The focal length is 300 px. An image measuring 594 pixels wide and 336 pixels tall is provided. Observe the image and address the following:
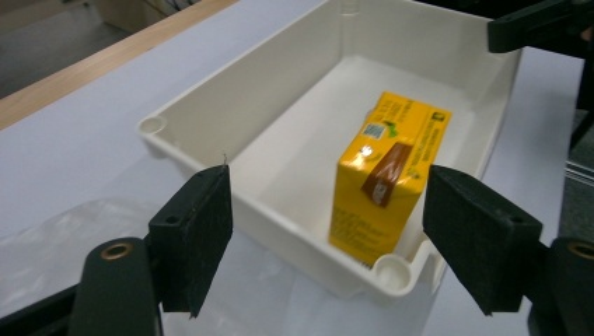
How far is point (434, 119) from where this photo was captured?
6.24 inches

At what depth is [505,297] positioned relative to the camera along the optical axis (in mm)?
70

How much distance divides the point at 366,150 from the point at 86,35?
1.984 meters

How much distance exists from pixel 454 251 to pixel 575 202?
4.009 ft

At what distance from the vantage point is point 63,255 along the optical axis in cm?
22.6

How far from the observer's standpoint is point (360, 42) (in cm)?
37.3

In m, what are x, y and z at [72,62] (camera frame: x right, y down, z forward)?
(-1.070, -0.503, 1.437)

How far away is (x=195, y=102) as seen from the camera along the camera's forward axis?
0.742 ft

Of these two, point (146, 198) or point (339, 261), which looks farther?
point (146, 198)

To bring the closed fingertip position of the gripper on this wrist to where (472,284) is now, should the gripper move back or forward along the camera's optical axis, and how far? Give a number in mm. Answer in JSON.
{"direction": "back", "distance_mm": 36}

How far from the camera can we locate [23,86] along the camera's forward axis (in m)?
1.316

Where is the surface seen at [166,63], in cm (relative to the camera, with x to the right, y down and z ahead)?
(-16.7, -13.3, 38.7)

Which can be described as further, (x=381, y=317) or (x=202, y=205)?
(x=381, y=317)

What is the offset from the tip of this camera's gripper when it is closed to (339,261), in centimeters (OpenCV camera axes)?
(0.9, 3.7, 2.7)

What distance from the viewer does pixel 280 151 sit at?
0.289 meters

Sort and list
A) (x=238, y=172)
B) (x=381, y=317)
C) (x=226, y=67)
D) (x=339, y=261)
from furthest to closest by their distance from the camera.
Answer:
(x=238, y=172), (x=226, y=67), (x=381, y=317), (x=339, y=261)

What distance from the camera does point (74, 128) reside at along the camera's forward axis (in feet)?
1.025

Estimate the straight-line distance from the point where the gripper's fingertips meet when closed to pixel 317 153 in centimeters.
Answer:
17.5

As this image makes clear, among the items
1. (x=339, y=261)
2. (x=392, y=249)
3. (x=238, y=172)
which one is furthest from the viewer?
(x=238, y=172)

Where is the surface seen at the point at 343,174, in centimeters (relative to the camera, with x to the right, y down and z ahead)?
(2.3, 0.3, 14.6)

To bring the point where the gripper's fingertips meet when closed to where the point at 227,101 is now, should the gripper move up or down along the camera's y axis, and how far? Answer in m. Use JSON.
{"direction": "up", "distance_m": 0.062}

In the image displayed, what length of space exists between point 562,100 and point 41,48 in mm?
2048

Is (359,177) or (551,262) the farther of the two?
(359,177)

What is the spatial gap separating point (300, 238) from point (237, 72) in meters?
0.161

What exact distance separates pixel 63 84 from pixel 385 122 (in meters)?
0.425

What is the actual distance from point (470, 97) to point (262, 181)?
9.48 inches

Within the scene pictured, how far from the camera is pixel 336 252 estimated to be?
0.467ft
